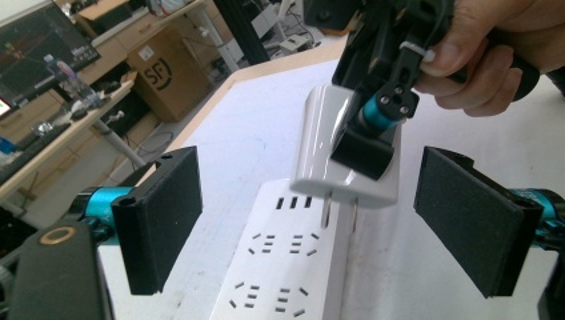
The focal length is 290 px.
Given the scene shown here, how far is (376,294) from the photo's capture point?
20.1cm

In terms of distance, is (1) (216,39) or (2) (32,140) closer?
(2) (32,140)

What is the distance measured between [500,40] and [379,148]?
0.353 feet

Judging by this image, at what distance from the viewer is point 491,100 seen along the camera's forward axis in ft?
0.539

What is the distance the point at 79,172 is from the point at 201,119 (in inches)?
56.49

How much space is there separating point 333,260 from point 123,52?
271.3 centimetres

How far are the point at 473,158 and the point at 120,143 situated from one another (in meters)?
1.922

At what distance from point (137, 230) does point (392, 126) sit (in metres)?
0.098

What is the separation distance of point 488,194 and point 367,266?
16.4 cm

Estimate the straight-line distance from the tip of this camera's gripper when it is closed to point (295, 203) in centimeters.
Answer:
14.4

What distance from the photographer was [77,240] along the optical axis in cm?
6.0

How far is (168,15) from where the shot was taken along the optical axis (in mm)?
2084

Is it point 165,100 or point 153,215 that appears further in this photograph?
point 165,100

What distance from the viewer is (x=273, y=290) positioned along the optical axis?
0.669 feet

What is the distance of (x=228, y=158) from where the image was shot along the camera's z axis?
1.376ft

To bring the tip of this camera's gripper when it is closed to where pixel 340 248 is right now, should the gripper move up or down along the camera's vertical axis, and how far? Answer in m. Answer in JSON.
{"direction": "down", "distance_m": 0.059}

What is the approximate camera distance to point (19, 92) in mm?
1338

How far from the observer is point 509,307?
6.48 inches

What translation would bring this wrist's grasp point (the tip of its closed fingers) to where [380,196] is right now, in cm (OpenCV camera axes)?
(3.3, 0.8, 1.2)

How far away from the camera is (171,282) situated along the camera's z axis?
0.966 feet

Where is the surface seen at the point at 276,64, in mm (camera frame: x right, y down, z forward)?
(-13, -203, 615)

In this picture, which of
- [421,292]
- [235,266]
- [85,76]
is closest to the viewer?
[421,292]

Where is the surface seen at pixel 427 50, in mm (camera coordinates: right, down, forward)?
(64, -49, 127)

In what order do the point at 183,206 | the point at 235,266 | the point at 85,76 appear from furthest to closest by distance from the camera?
the point at 85,76, the point at 235,266, the point at 183,206

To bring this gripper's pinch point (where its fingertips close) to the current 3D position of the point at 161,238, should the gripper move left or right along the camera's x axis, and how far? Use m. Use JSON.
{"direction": "left", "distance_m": 0.041}

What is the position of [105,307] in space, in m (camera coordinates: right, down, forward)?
(-0.028, 0.023, 0.046)
